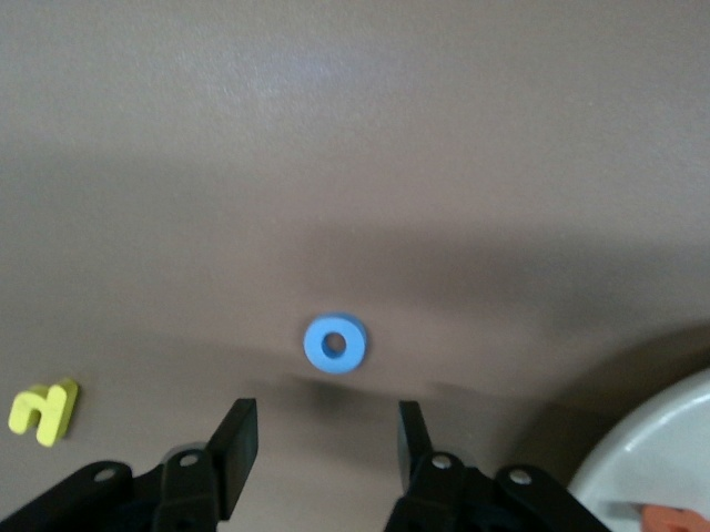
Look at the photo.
How far does the camera sit from the beige plate at <666, 454>?
A) 17.3 cm
B) 9.8 cm
C) 5.5 cm
A
How far does the camera sit from the point at <354, 102>?
A) 7.7 cm
B) 16.2 cm
B
How far does the camera sit from the point at <184, 495>?
A) 52.9 cm
B) 17.4 cm
C) 30.3 cm
D) 10.0 cm
D
How far does the camera sit from the point at <148, 177>?
A) 36.7 cm
B) 17.6 cm
B
How far does the camera sit from the point at <186, 375>?
A) 8.8 cm
B) 93.8 cm
C) 42.7 cm
D) 19.4 cm
D
